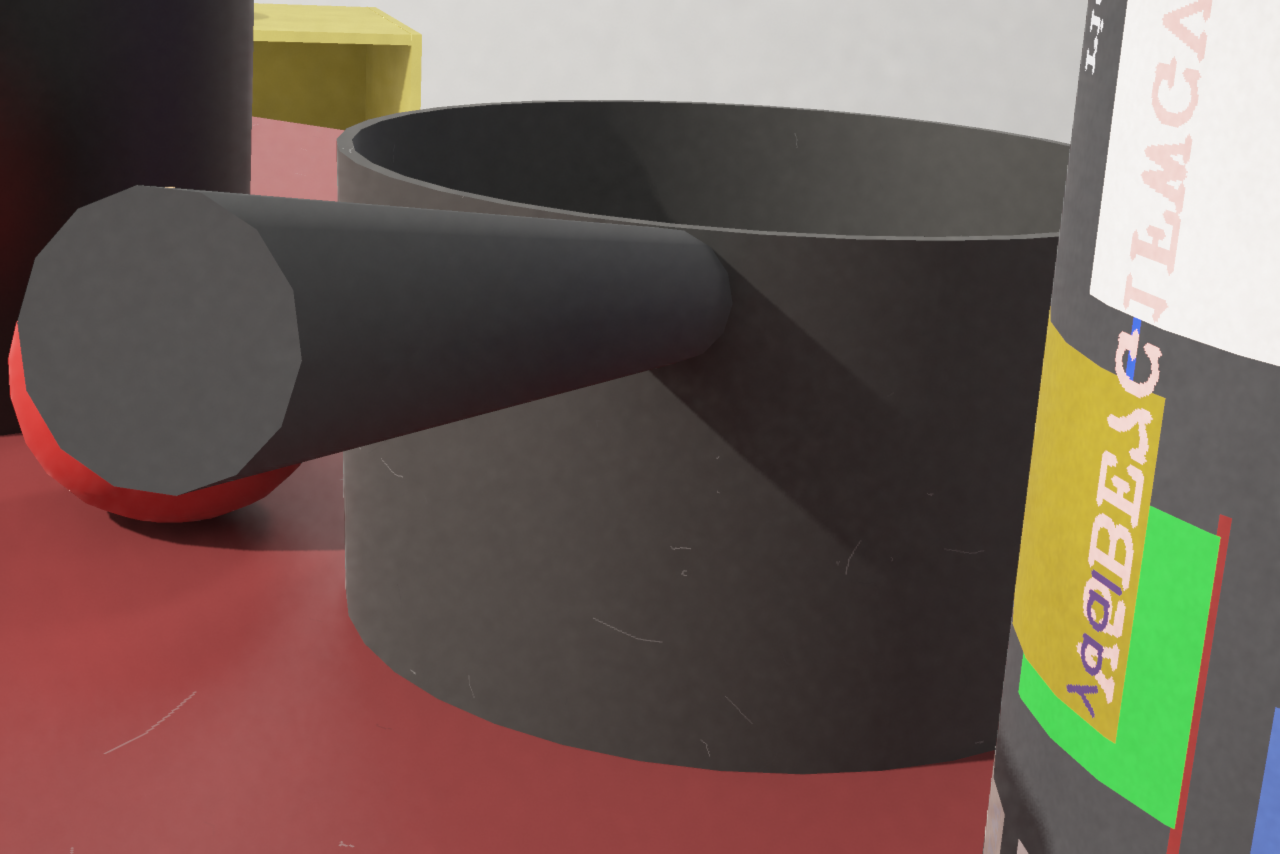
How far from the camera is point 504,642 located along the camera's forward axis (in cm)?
32.3

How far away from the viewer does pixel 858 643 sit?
0.31 m

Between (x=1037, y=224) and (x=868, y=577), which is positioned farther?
(x=1037, y=224)

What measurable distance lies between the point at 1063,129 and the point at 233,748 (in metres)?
3.41

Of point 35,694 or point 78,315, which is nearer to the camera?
point 78,315

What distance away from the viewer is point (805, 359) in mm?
293

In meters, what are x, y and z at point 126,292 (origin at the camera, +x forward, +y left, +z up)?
(0.128, 0.036, 0.009)

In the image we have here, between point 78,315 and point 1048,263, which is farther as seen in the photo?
point 1048,263

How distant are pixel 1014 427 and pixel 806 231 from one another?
0.15m

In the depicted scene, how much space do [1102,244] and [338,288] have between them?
2.37 inches

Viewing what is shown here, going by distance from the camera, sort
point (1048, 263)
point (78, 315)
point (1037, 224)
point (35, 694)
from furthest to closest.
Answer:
point (1037, 224), point (35, 694), point (1048, 263), point (78, 315)

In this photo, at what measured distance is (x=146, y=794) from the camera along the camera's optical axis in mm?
297

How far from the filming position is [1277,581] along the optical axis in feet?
0.43

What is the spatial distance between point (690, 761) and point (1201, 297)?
198 millimetres

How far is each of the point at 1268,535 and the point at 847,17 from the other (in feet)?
10.93

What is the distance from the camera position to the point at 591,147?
440mm

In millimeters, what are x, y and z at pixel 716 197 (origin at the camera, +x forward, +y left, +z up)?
(451, -19, 57)

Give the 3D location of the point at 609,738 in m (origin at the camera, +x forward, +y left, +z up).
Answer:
(0.319, 0.005, -0.055)

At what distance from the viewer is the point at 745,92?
131.64 inches

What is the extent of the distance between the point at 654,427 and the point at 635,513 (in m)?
0.02

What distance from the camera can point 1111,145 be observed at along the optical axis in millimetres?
144

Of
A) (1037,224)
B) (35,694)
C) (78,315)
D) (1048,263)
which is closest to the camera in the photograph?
(78,315)

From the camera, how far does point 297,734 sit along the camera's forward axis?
1.052 ft
